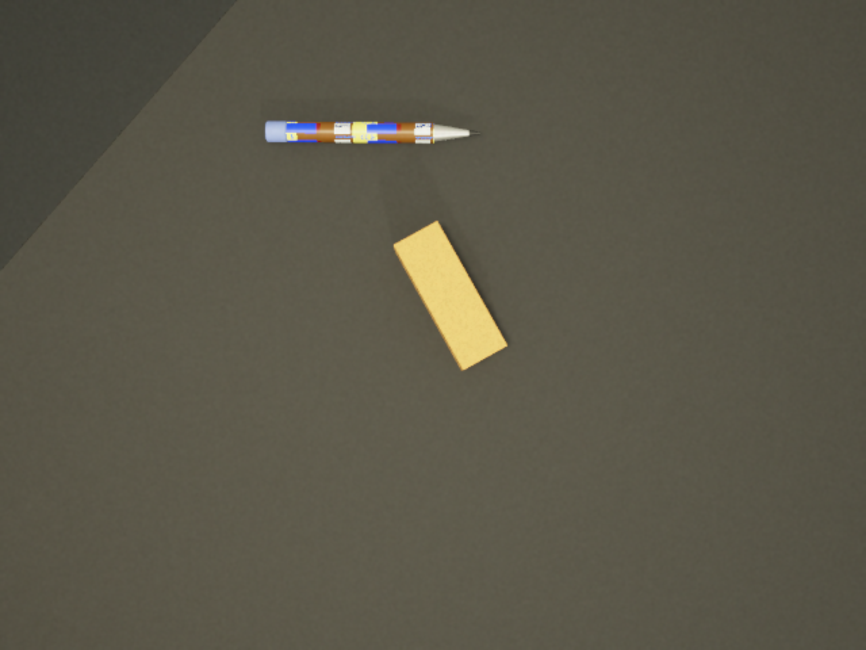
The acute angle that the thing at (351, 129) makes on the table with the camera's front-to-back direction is 90°.
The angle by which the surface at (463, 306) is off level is 0°.
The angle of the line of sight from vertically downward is 4°.
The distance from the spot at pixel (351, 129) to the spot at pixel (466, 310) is 15.0 cm.
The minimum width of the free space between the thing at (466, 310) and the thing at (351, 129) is 6.0 cm.
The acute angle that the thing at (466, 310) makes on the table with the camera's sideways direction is 61°.
